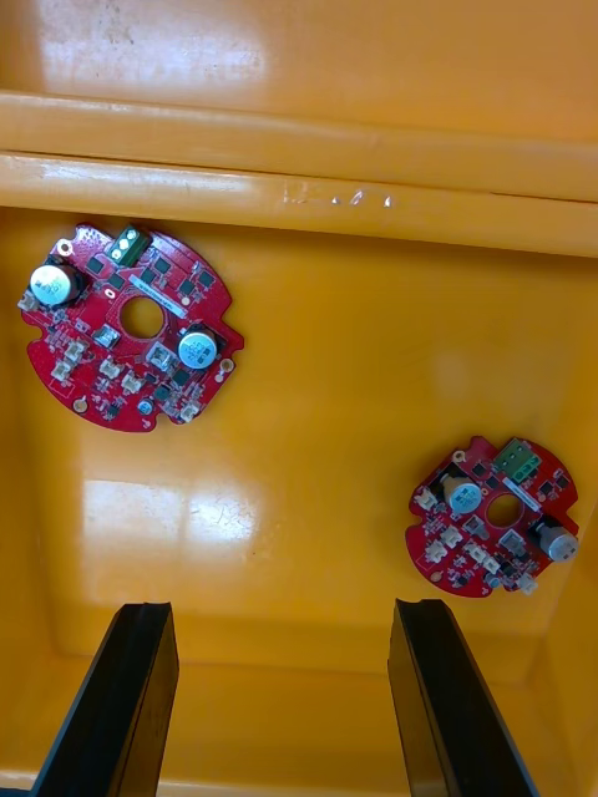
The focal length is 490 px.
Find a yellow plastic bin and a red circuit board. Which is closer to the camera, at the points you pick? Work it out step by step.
Yellow plastic bin: pixel (488, 176), depth ≈ 13.9 cm
Red circuit board: pixel (548, 486), depth ≈ 24.8 cm
Depths: 13.9 < 24.8
Closer to the camera: yellow plastic bin
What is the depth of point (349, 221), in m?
0.14
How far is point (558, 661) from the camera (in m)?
0.29
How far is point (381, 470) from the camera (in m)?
0.25
